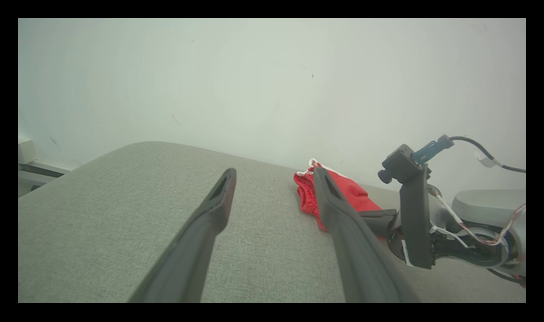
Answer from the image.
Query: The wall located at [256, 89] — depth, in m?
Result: 0.589 m.
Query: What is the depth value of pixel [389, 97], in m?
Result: 0.591 m.
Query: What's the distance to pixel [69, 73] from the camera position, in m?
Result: 0.571 m.
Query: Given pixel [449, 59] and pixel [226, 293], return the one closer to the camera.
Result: Pixel [226, 293].
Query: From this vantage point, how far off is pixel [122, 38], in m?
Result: 0.532 m.
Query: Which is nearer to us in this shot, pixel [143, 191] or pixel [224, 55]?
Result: Pixel [143, 191].
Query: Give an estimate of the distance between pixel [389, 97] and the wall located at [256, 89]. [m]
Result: 0.415 m.
